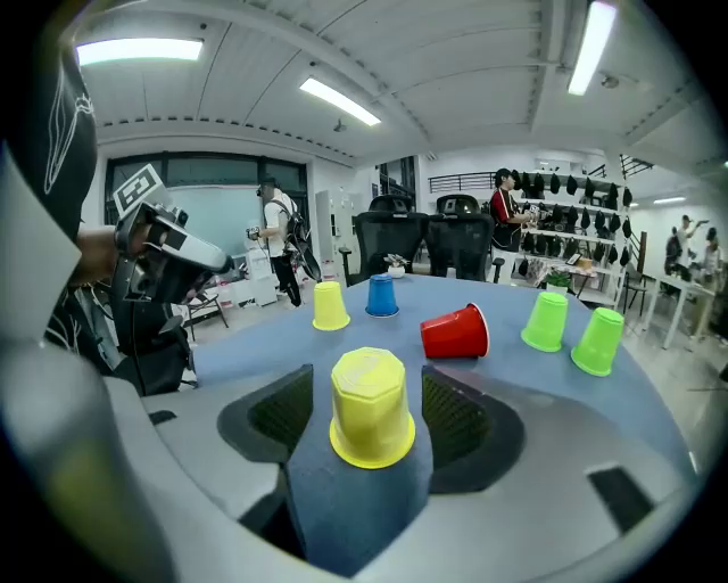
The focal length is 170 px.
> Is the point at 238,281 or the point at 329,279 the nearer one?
the point at 238,281
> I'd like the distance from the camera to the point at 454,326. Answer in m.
0.20 m
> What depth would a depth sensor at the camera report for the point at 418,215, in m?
1.05 m
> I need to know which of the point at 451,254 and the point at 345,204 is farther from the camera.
the point at 345,204
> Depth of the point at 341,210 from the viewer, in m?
3.22 m
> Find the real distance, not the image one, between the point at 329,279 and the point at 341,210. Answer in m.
1.40 m
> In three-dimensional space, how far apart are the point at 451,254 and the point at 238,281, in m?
2.85 m
